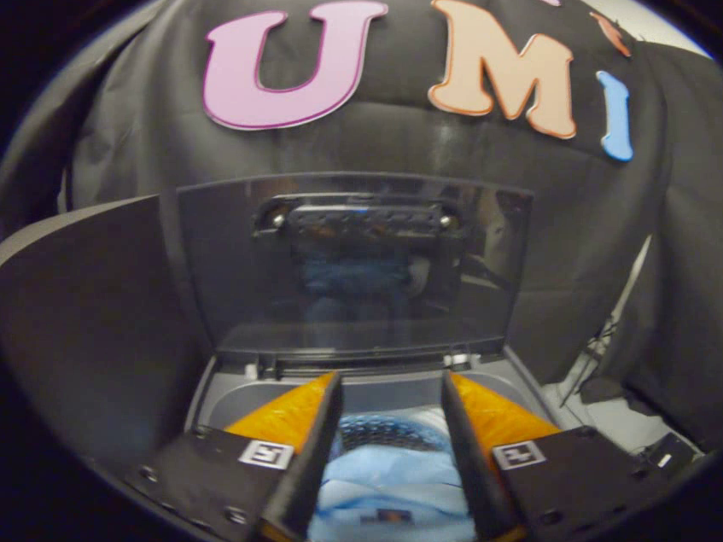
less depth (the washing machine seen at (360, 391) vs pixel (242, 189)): Pixel (242, 189)
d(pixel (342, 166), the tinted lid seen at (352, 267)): 0.235 metres
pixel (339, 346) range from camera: 0.303 metres
